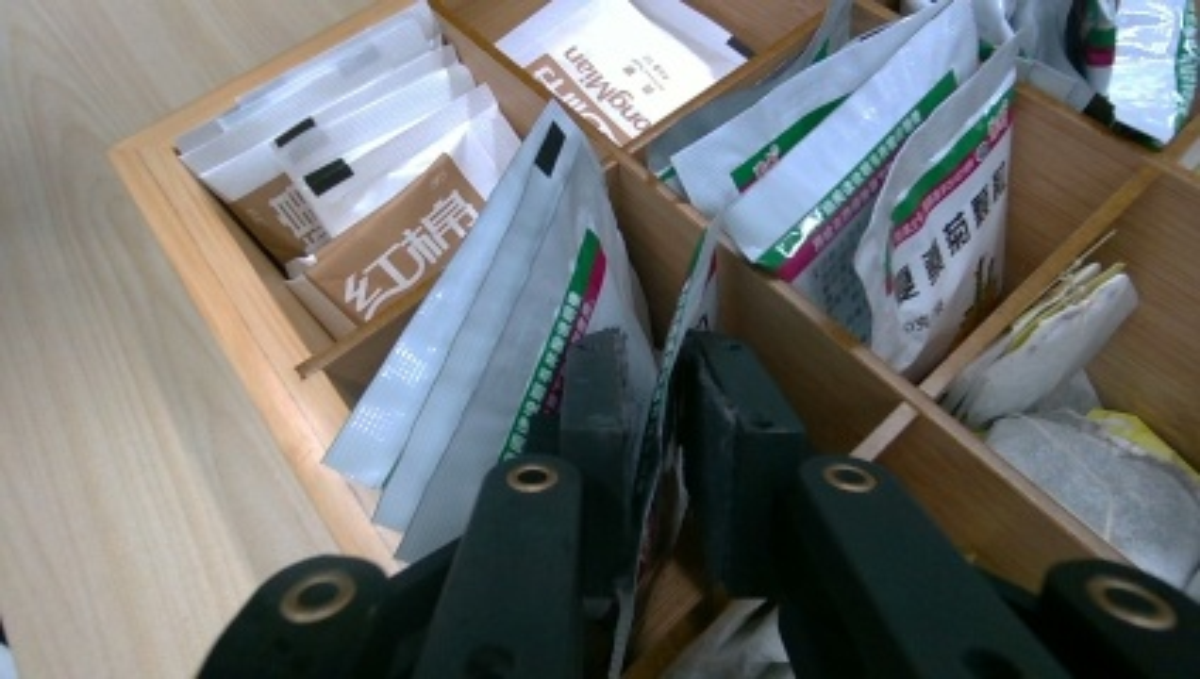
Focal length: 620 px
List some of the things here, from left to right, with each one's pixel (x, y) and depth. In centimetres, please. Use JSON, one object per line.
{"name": "white tea bag", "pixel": [341, 193], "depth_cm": 14.5}
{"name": "white tea bag", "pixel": [383, 32], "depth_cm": 14.2}
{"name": "white tea bag", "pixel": [561, 273], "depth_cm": 9.9}
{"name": "white tea bag", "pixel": [607, 63], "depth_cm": 16.5}
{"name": "white tea bag", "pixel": [717, 168], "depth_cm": 11.2}
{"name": "white tea bag", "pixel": [802, 222], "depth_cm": 10.4}
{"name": "white tea bag", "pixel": [833, 32], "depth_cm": 12.8}
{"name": "white tea bag", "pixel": [929, 256], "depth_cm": 11.2}
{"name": "white tea bag", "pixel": [1059, 338], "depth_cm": 11.7}
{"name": "wooden compartment box", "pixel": [1074, 182], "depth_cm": 12.1}
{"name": "white tea bag", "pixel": [1147, 507], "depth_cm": 11.3}

